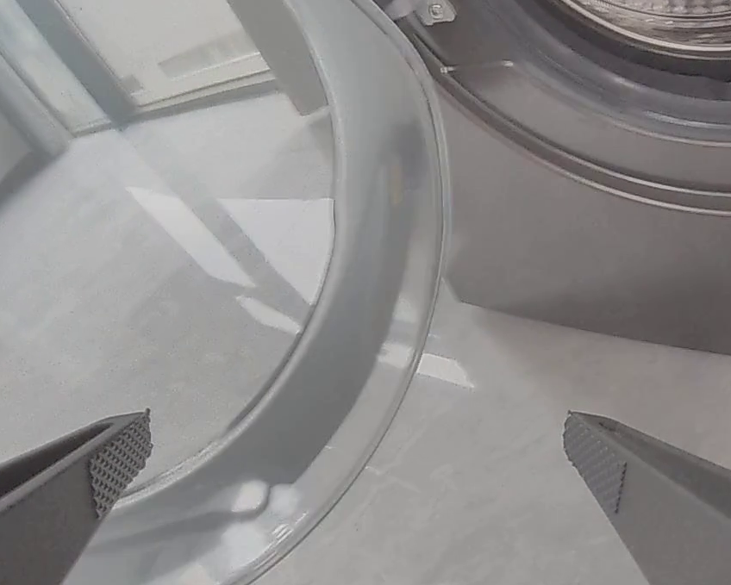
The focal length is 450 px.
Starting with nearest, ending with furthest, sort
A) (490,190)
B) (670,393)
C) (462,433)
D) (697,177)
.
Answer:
(697,177) → (490,190) → (670,393) → (462,433)

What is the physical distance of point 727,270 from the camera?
0.317m

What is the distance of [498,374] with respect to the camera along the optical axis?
1.808ft

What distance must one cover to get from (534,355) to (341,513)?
29.8cm

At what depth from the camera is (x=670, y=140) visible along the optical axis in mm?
256

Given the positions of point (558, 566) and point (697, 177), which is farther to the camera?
point (558, 566)

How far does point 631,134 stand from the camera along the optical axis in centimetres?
26.9

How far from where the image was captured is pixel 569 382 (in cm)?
50.3

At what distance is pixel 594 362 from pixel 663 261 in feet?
0.605

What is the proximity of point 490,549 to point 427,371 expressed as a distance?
231 millimetres

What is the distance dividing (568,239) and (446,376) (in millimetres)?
259

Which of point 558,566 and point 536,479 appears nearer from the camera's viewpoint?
point 558,566

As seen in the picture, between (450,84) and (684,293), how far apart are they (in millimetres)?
287

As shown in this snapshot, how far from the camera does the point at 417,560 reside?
18.29 inches

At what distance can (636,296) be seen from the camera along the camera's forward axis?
1.339ft

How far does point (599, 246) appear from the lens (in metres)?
0.375

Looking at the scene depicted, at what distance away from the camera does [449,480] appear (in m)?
0.503

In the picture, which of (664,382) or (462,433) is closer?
(664,382)

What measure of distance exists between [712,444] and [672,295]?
0.167 metres

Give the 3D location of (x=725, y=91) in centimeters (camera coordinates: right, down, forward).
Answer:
(23.4, -11.5, 22.2)

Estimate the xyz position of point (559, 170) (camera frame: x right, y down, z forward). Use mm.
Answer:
(150, -89, 322)

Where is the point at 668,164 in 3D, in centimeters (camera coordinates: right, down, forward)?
(21.4, -8.0, 27.1)

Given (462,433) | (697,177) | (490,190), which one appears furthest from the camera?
(462,433)
